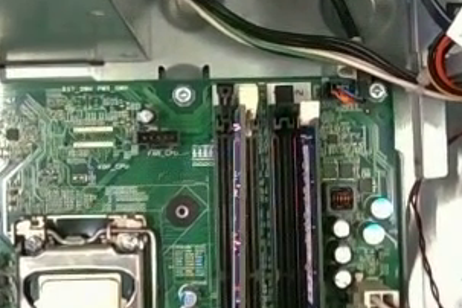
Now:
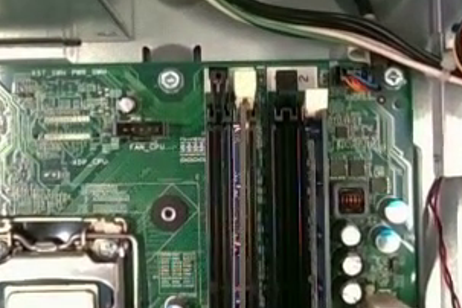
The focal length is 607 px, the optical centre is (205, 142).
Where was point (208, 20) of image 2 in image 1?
[215, 42]
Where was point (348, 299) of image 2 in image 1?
[339, 284]
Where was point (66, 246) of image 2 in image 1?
[92, 239]
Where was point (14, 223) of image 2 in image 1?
[47, 220]
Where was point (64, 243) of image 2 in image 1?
[91, 237]
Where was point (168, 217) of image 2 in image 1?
[181, 214]
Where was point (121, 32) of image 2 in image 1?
[141, 54]
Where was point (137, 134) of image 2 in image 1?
[155, 142]
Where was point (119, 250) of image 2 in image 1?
[139, 243]
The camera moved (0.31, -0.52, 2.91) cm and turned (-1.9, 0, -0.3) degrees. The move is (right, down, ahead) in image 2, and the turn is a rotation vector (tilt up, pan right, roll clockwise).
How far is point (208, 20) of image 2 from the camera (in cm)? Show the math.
In image 1: (215, 42)
Lens distortion: small
Without the rotation = (215, 42) rotated by (1.9, 0, 0.3) degrees = (216, 21)
Disparity in x = 216 - 208 = 8 px, too small to triangulate
Depth by eye: about 20.8 cm
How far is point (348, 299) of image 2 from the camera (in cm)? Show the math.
In image 1: (339, 284)
Lens distortion: small
Without the rotation = (339, 284) rotated by (1.9, 0, 0.3) degrees = (337, 264)
Disparity in y = 264 - 299 = -35 px
Pixels from centre = 264 - 142 = 122 px
Depth = (focal length * move down - pixels from centre * move ahead) / disparity = (607 * (-0.52) - 122 * 2.91) / (-35) = (-315.64 - 355.02) / (-35) = -670.66 / (-35) = 19.2 cm
